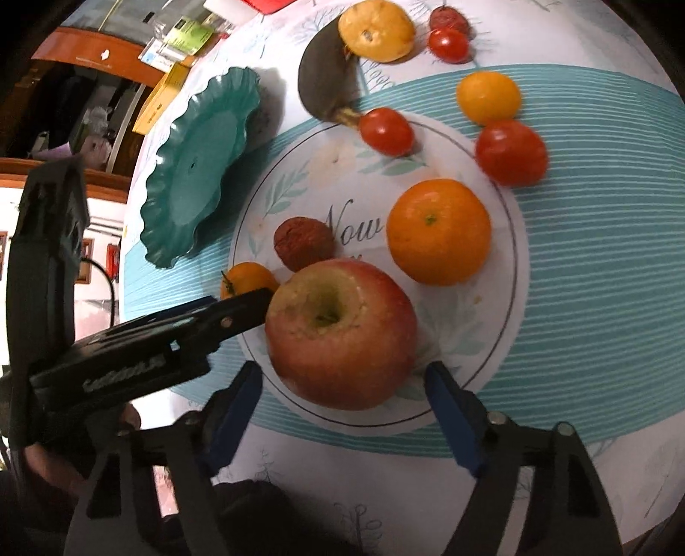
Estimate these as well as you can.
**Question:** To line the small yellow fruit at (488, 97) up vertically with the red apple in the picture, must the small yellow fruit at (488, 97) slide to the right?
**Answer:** no

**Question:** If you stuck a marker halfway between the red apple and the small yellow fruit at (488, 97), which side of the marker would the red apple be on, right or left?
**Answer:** left

